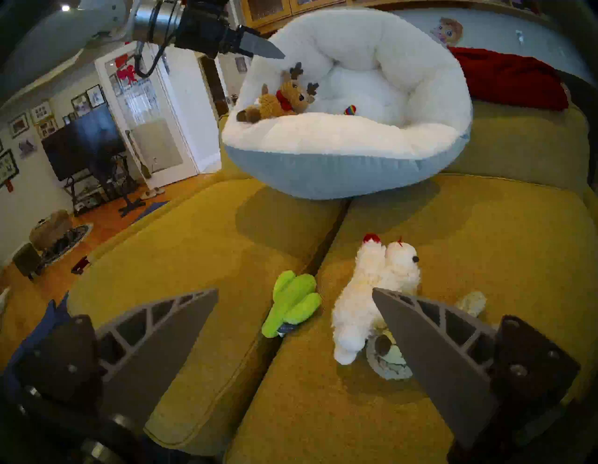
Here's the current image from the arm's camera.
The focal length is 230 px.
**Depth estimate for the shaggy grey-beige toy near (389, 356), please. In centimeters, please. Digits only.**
19.1

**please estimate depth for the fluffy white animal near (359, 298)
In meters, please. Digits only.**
0.224

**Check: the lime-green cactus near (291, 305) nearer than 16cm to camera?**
No.

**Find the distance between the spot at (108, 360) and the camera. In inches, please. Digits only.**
2.2

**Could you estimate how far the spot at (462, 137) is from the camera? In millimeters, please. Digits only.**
373

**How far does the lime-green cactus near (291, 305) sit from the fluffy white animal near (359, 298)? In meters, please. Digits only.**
0.117

